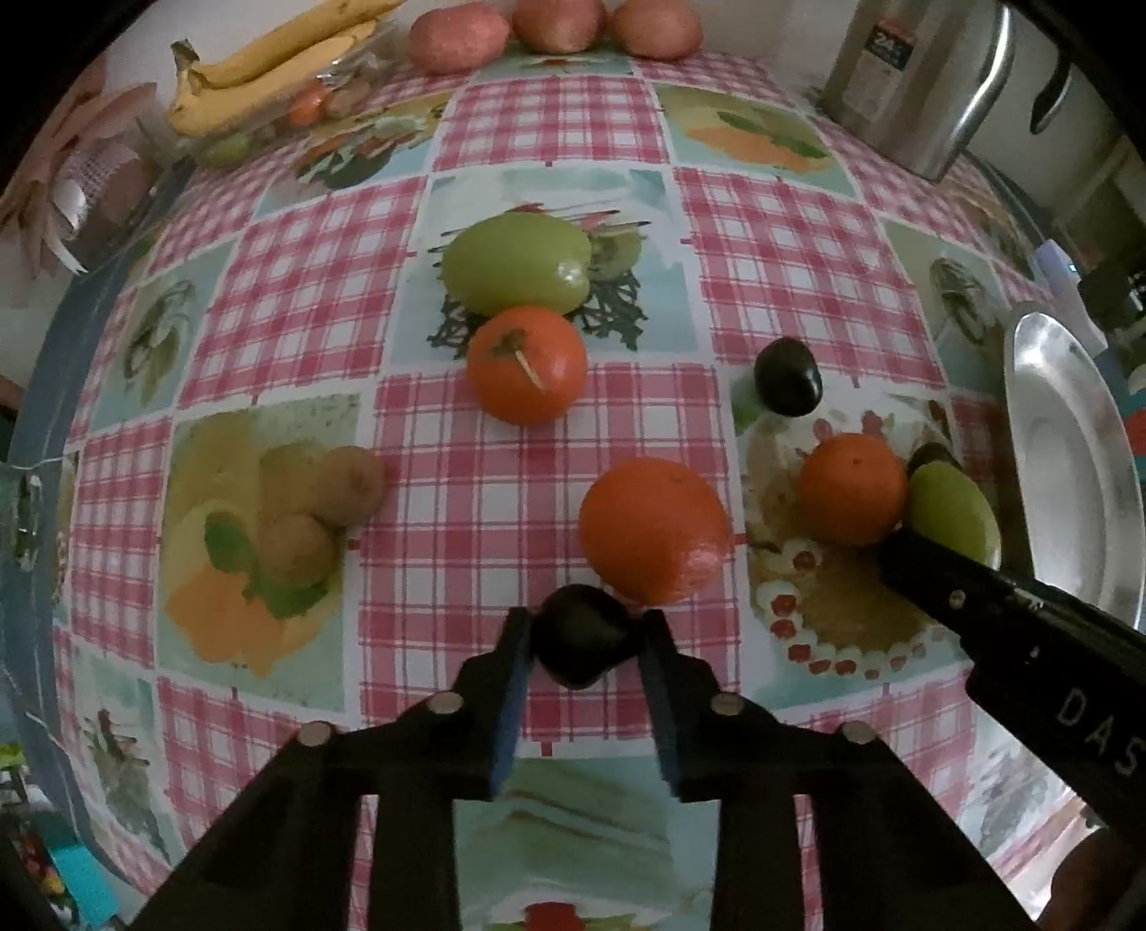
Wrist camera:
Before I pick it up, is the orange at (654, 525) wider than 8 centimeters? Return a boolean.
False
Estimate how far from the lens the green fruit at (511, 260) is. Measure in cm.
Approximately 12.1 centimeters.
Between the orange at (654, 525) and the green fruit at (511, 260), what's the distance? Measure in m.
Approximately 0.092 meters.
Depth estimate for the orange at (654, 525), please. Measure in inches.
Approximately 4.1 inches.
